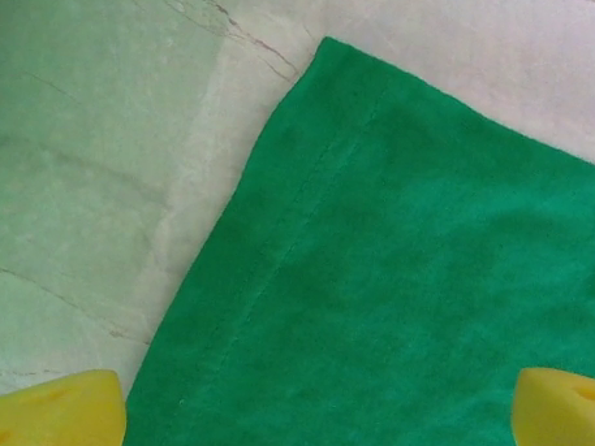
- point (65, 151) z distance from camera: 0.134 meters
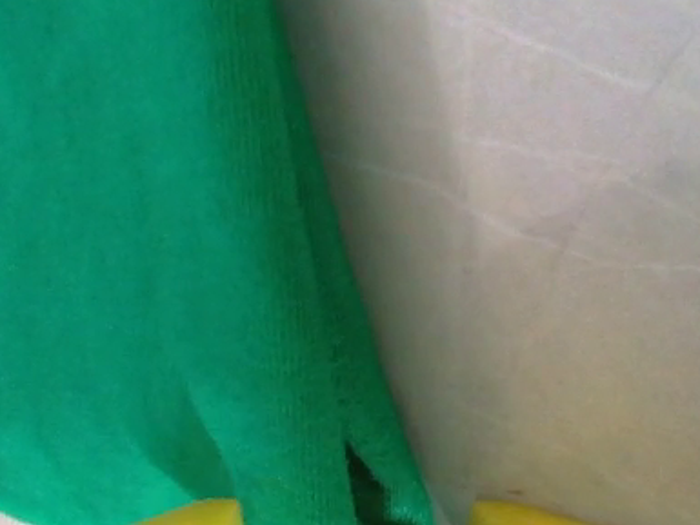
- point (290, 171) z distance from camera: 0.083 meters
